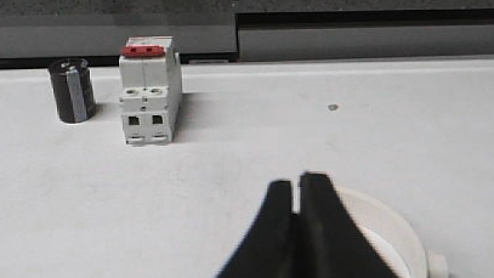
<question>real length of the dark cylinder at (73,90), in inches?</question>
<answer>2.0 in</answer>
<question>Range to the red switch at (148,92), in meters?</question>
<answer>0.449 m</answer>
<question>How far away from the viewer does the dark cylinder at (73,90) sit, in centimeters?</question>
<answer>48.0 cm</answer>
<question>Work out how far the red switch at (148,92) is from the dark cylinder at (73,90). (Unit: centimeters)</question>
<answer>7.4 cm</answer>
